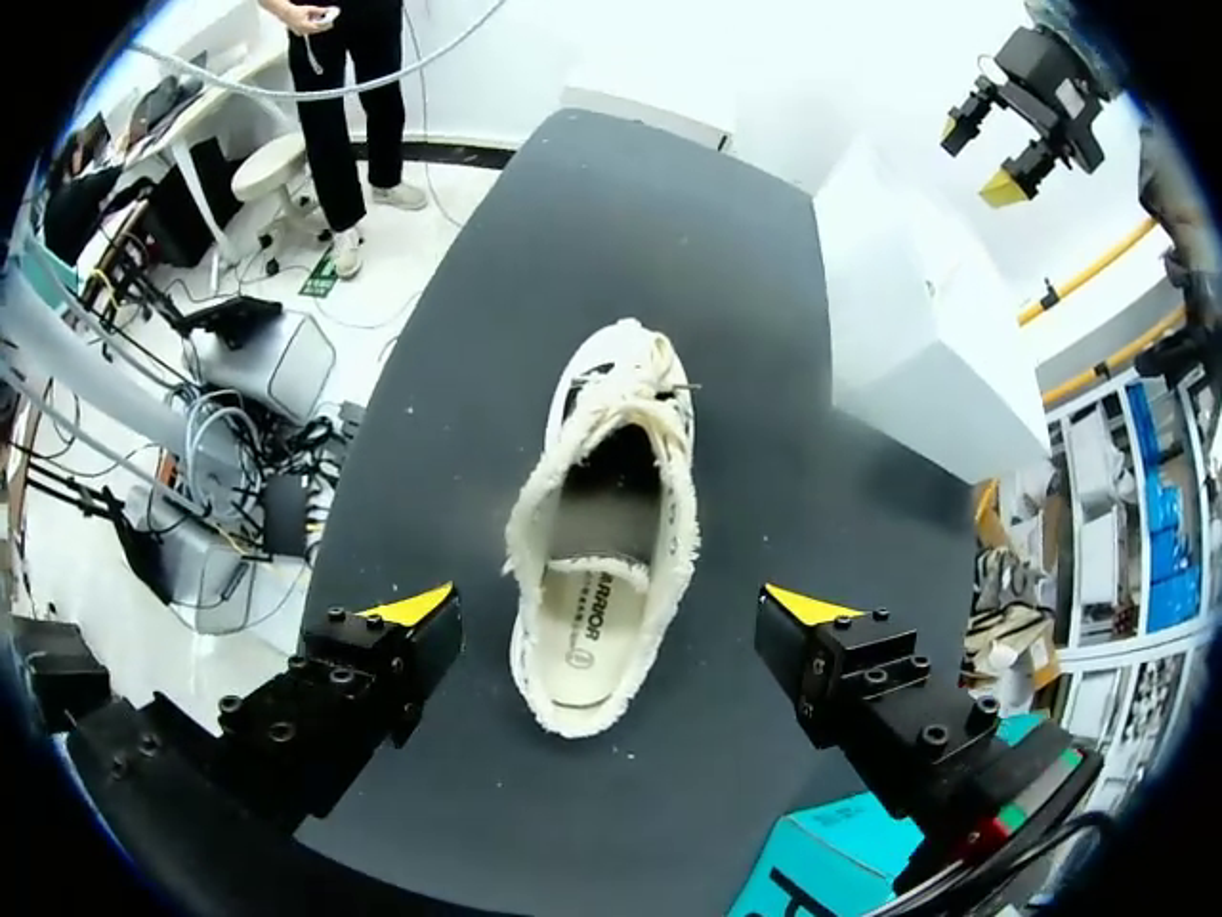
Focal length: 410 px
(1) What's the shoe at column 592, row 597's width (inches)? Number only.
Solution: 3.2
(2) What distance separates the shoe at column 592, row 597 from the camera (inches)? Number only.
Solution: 9.3
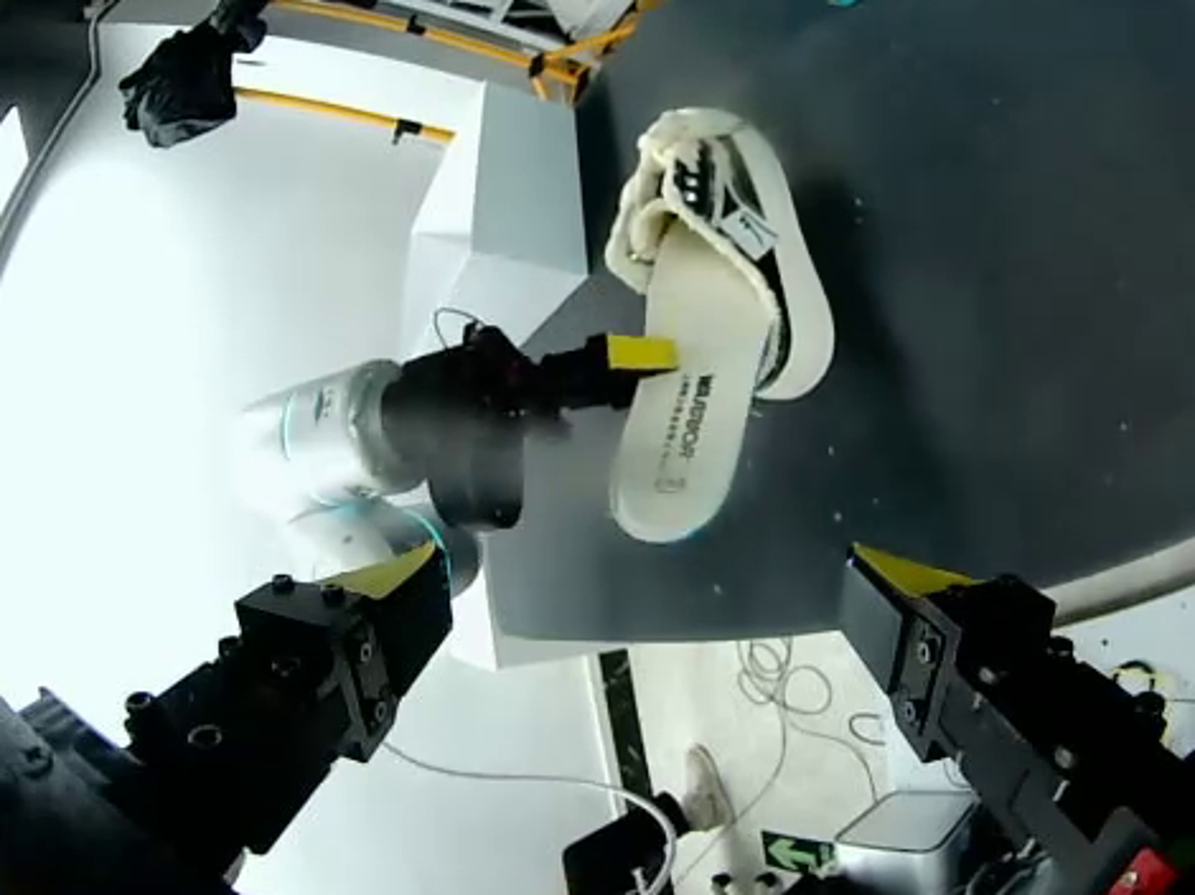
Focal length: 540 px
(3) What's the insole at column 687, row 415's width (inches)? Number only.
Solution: 2.4
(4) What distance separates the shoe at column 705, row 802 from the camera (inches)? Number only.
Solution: 49.6
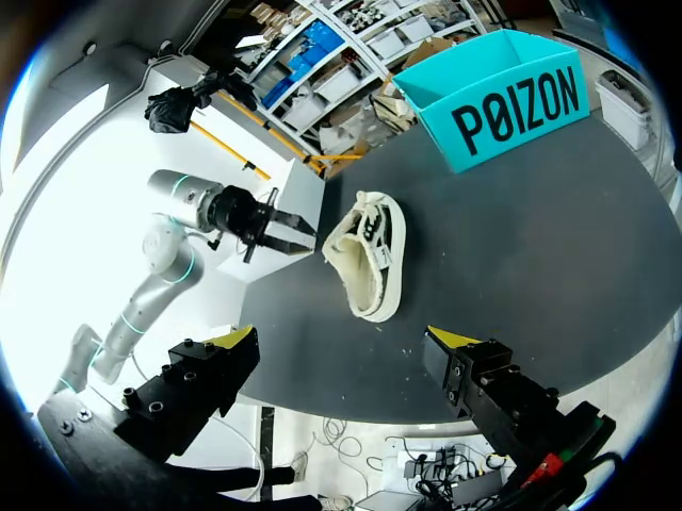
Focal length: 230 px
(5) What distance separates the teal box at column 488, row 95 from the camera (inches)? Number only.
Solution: 9.2
